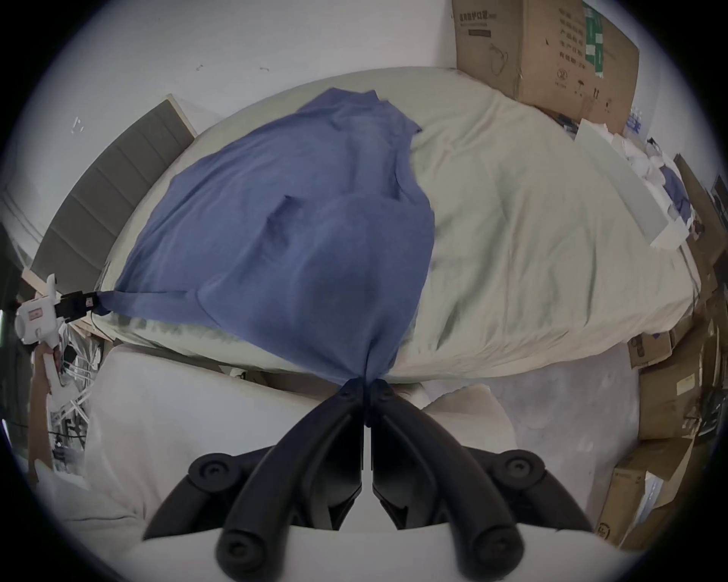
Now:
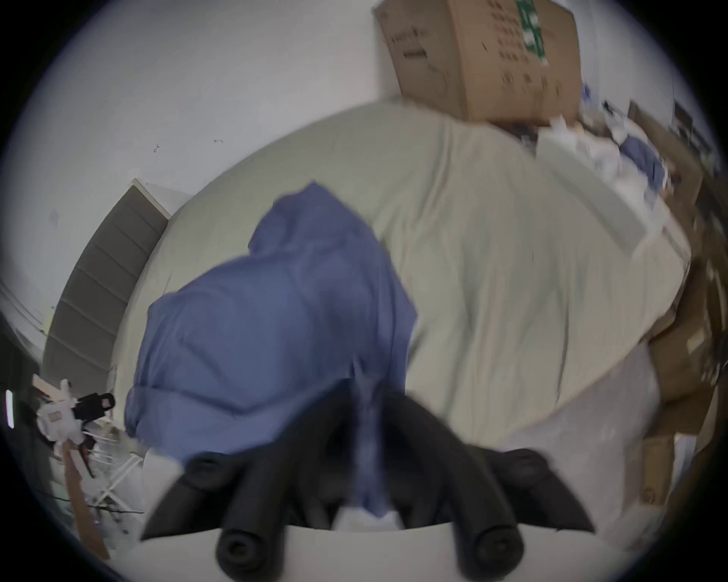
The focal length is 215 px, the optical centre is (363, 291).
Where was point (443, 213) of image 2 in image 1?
[484, 141]
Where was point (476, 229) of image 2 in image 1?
[514, 159]
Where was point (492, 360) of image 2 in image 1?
[526, 254]
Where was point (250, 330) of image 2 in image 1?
[266, 194]
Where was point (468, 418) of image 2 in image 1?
[500, 304]
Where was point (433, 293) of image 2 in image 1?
[469, 187]
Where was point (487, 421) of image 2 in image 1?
[520, 315]
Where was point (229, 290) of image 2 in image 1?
[252, 167]
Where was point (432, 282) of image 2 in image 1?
[469, 179]
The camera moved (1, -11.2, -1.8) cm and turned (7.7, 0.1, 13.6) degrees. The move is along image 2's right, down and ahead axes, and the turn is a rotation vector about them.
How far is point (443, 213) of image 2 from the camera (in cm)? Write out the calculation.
In image 1: (484, 141)
Lens distortion: too large to triangulate
Estimated depth ≈ 28.4 cm
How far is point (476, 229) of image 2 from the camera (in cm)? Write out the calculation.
In image 1: (514, 159)
Lens distortion: too large to triangulate
Estimated depth ≈ 25.5 cm
